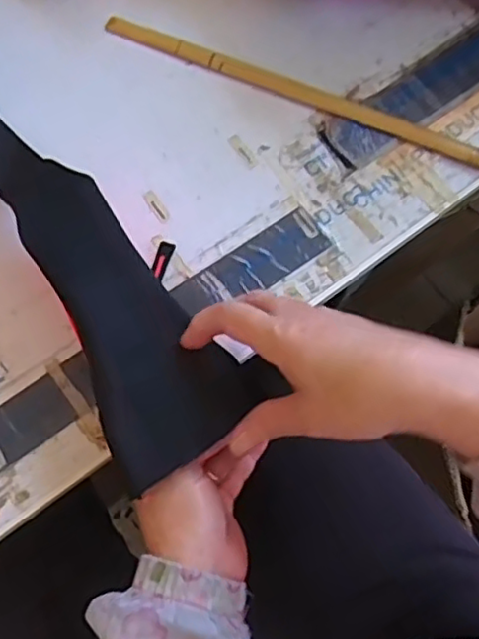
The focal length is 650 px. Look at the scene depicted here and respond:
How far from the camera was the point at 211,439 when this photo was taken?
0.393 m

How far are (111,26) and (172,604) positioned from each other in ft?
1.426

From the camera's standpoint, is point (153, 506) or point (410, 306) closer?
point (153, 506)

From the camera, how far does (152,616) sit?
1.119ft

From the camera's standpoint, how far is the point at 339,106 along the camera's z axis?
0.517 meters

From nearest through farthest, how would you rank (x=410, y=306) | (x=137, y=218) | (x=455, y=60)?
(x=137, y=218) < (x=455, y=60) < (x=410, y=306)

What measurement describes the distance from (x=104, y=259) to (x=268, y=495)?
22.4 centimetres

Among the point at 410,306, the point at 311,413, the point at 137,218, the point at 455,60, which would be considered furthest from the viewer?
the point at 410,306

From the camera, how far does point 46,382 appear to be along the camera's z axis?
1.463 ft

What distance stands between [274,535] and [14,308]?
256mm

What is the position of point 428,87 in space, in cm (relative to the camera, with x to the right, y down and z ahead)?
(15.2, -18.7, 52.4)

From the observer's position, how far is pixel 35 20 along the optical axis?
20.36 inches

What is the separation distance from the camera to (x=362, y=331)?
34.6cm

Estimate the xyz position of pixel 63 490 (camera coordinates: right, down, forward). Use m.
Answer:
(-0.117, 0.114, 0.430)

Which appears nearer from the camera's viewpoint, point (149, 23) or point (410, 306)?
point (149, 23)

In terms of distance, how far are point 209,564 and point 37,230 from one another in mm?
231

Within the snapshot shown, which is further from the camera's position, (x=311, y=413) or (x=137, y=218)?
(x=137, y=218)

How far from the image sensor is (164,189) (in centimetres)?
49.2

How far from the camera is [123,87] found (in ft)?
1.664

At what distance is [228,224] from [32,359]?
0.173m

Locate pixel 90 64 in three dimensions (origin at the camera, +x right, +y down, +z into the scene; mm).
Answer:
(-119, -203, 508)

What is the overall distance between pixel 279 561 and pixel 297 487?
0.182ft

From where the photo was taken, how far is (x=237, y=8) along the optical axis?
0.535 metres
